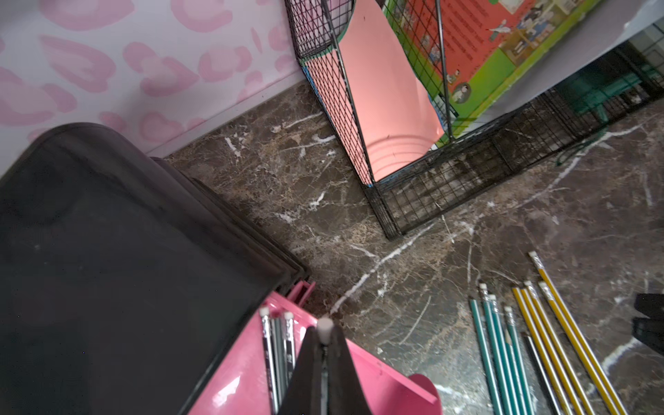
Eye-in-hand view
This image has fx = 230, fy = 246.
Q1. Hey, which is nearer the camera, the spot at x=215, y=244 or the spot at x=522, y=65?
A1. the spot at x=215, y=244

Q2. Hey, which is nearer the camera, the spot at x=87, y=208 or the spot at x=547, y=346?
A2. the spot at x=87, y=208

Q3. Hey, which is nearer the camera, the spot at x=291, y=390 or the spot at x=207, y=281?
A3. the spot at x=291, y=390

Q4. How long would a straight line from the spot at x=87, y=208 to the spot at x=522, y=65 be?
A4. about 36 cm

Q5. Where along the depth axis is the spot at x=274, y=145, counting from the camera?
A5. about 35 cm

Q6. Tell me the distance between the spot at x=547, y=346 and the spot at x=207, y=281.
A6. about 36 cm

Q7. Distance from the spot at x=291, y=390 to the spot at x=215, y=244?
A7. about 10 cm

